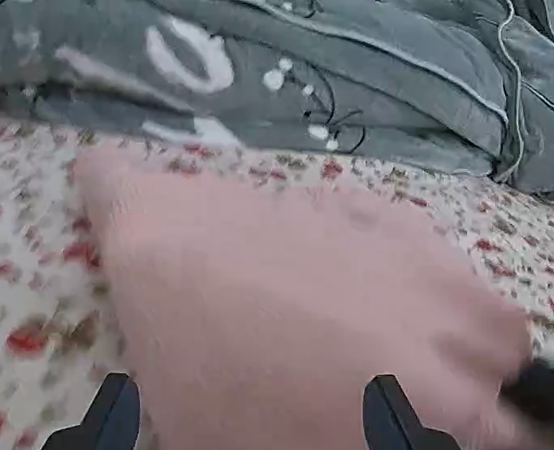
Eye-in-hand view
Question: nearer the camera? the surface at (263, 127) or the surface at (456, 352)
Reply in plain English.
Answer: In the comparison between the surface at (263, 127) and the surface at (456, 352), the closer to the camera is the surface at (456, 352).

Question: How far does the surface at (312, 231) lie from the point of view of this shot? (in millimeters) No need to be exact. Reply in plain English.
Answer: In this image, the depth of the surface at (312, 231) is roughly 282 millimetres.

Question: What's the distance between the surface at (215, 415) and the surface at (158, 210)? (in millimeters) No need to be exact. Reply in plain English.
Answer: Straight-line distance, the surface at (215, 415) to the surface at (158, 210): 130 millimetres.

